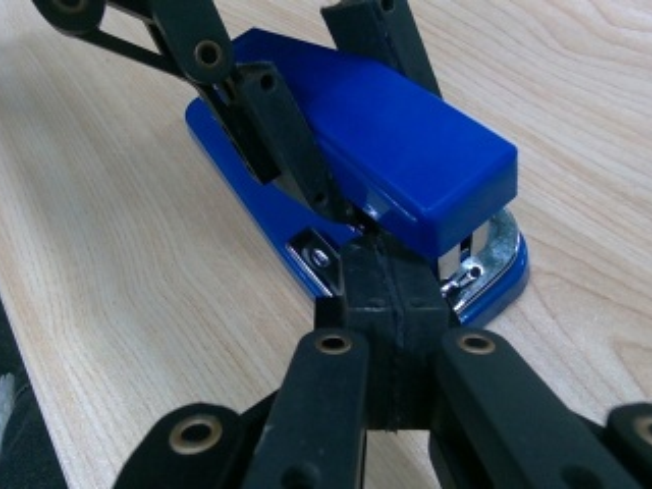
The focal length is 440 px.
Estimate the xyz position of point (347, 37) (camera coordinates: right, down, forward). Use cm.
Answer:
(0.5, -4.9, 10.5)

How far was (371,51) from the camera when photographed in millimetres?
100

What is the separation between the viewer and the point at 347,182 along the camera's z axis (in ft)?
0.300

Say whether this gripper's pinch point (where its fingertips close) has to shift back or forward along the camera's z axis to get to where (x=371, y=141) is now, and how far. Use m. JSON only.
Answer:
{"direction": "back", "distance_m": 0.026}

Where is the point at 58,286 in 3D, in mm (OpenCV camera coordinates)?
(-89, 14, 149)

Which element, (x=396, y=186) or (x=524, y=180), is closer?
(x=396, y=186)

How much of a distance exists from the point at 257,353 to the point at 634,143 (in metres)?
0.140

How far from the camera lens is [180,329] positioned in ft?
0.438

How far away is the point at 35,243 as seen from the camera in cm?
16.1

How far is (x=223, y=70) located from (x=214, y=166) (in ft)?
0.295

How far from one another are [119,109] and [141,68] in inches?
1.13

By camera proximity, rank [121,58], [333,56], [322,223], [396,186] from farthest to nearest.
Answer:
[121,58]
[322,223]
[333,56]
[396,186]

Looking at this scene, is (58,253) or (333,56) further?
(58,253)

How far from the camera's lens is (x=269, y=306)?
0.133m

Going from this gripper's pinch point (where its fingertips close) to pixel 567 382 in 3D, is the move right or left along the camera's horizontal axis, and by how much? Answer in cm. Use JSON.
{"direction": "right", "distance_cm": 4.9}

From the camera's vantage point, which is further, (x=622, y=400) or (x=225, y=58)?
(x=622, y=400)

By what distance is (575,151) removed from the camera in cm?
14.7

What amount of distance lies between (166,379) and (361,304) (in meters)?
0.078

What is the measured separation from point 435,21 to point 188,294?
159 millimetres

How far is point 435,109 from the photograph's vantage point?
3.36 inches

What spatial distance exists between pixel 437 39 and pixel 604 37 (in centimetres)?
6.7

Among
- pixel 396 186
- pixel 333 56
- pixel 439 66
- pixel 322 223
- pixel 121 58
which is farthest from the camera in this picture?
pixel 121 58

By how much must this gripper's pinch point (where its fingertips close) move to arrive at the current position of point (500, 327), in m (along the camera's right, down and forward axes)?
(0.035, 0.016, 0.007)

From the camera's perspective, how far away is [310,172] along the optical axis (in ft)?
0.308

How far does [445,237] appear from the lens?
0.078 meters

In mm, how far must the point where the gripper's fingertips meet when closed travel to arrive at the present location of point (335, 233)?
18

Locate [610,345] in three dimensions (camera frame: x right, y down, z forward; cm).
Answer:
(7.3, 2.6, 11.2)
